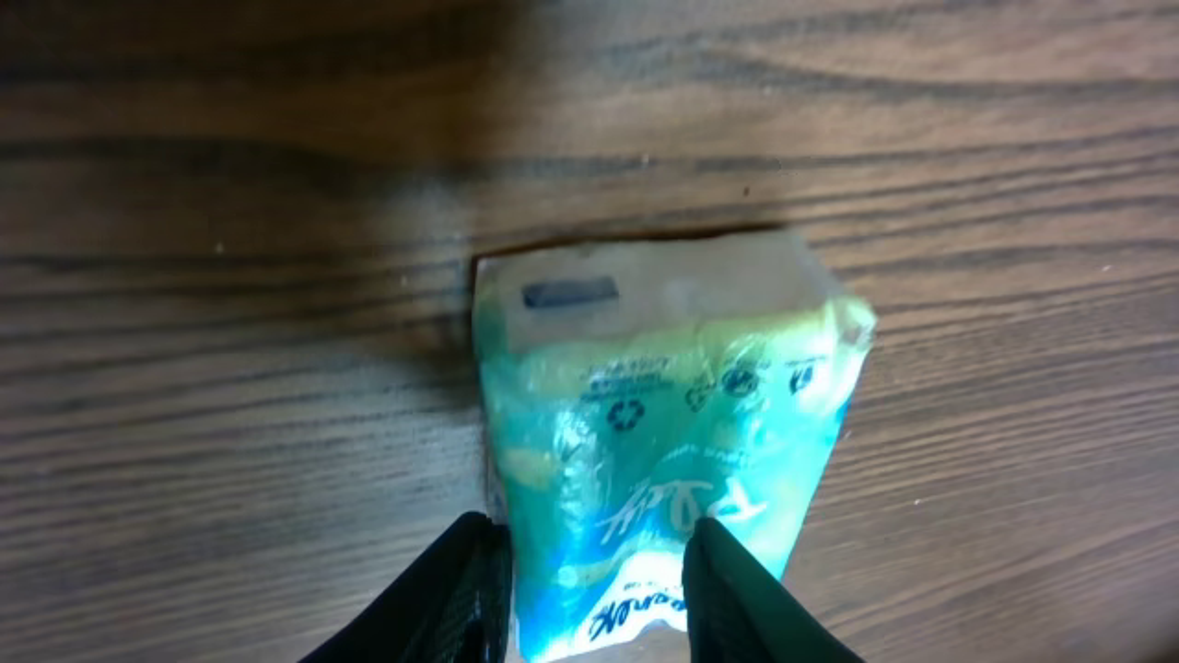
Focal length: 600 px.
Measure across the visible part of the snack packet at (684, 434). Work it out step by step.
Physical size ≈ 5.1 cm
Edge pixels: (494, 462), (842, 412)
Size in pixels = sqrt((842 - 494)^2 + (462 - 412)^2) = 352 px
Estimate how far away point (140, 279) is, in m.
0.078
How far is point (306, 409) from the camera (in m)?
0.096
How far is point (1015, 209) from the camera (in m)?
0.108
